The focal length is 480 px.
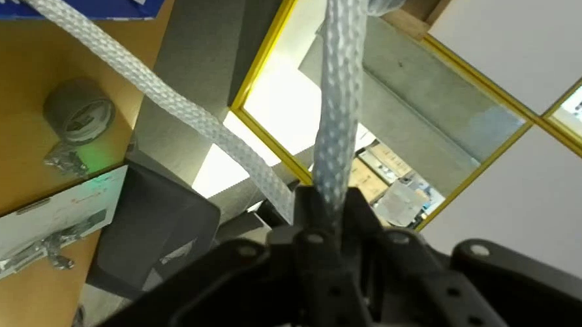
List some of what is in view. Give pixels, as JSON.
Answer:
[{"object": "held rope", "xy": [342, 47]}]

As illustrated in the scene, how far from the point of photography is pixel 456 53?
8.073ft

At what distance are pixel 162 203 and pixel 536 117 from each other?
1989mm

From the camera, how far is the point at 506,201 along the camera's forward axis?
8.555 ft

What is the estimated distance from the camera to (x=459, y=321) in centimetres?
9.3

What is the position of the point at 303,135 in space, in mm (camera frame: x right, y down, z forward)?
(114, -284, 4908)

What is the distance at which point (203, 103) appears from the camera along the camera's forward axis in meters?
3.231

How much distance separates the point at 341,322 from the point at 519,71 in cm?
250.9

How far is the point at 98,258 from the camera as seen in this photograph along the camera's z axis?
118.6cm

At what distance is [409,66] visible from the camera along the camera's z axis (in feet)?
11.188

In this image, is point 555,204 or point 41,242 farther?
point 555,204

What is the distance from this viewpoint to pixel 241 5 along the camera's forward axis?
273.1 centimetres

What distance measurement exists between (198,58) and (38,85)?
2246mm

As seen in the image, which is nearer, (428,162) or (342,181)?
(342,181)

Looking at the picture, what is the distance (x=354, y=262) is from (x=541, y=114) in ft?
8.179

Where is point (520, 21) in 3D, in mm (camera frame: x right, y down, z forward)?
(1017, -638, 2238)

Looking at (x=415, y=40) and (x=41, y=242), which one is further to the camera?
(x=415, y=40)

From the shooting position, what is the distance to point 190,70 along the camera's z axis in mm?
2810
